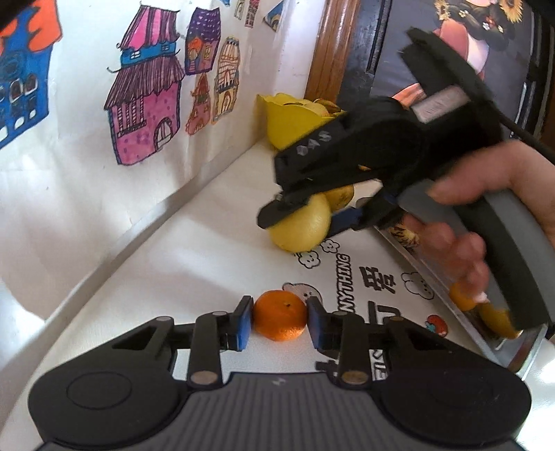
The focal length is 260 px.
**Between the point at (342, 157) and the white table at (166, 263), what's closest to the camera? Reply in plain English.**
The point at (342, 157) is closest.

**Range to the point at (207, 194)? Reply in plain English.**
That's 0.270 m.

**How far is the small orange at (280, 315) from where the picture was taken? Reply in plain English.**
The camera is 0.133 m from the small orange at (280, 315).

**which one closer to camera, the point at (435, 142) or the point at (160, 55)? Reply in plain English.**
That would be the point at (435, 142).

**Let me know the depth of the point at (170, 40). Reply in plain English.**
About 0.123 m from the camera.

